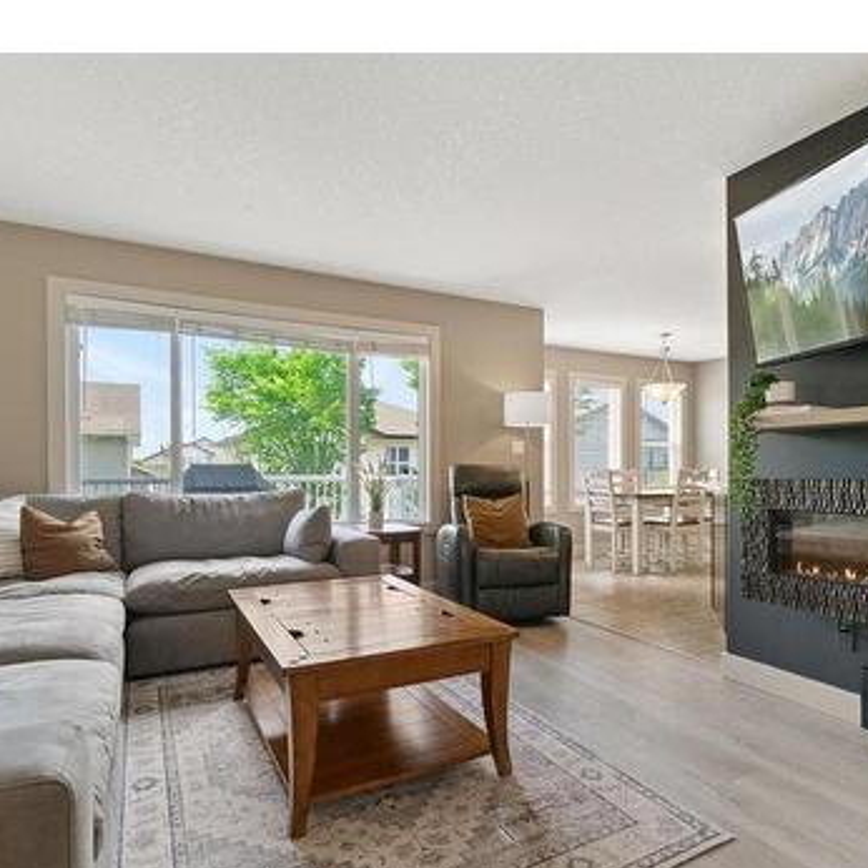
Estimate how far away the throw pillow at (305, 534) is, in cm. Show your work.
Endpoints: (315, 506), (315, 563)
True span: about 32.2 cm
Span in pixels = 563 - 506 = 57 px
Focal length: about 590 px
Depth = focal length * true span / span in pixels = 590 * 32.2 / 57 = 333.3 cm
